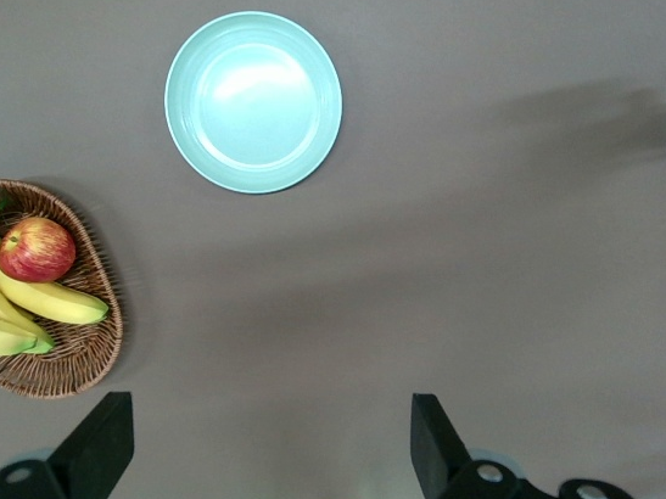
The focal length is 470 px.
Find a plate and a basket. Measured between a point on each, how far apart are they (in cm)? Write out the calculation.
Plate: at (252, 95), depth: about 54.2 cm
Basket: at (84, 354), depth: about 59.9 cm
Offset in the image plane: about 38.4 cm
Depth offset = 59.9 - 54.2 = 5.7 cm
Distance = sqrt(offset in the image plane^2 + depth offset^2) = sqrt(38.4^2 + 5.7^2) = 38.8 cm
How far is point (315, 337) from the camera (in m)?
0.60
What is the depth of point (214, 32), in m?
0.52
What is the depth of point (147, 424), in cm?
62.7
